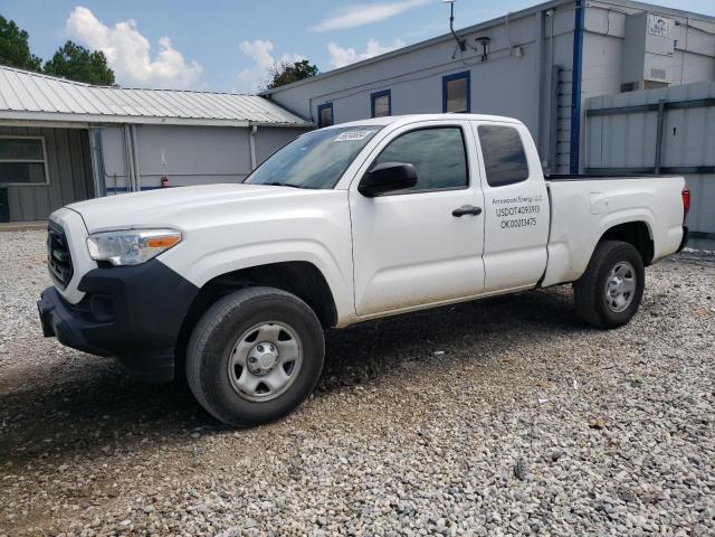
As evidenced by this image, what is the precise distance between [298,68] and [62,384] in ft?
127

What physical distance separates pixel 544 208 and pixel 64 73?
58.8m

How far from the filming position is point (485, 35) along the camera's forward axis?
41.6ft

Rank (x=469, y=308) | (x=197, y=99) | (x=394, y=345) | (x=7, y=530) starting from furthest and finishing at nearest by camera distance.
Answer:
(x=197, y=99)
(x=469, y=308)
(x=394, y=345)
(x=7, y=530)

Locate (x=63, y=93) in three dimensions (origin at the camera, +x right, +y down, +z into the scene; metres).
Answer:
(-8.54, -5.07, 17.06)

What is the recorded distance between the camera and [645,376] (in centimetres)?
437

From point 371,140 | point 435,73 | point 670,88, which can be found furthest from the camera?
point 435,73

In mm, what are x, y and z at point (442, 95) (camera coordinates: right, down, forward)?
(2048, -4137, 14102)

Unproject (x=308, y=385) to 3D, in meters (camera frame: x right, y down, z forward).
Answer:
(-0.31, 0.74, 3.74)

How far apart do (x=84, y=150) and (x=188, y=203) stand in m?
16.7

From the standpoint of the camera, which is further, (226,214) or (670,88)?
(670,88)

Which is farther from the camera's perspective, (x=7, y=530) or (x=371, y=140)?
(x=371, y=140)

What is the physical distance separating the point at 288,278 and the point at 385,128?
4.25 feet

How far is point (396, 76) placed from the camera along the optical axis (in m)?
15.4

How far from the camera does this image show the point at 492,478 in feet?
9.92

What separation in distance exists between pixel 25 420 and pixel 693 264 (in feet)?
28.8

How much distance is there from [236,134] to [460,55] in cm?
806

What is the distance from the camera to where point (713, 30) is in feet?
41.9

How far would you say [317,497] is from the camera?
2887 mm

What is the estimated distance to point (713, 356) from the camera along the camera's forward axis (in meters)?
4.75

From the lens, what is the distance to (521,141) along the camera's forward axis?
4.88m

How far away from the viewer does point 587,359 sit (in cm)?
477

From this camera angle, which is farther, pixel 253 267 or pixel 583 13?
pixel 583 13
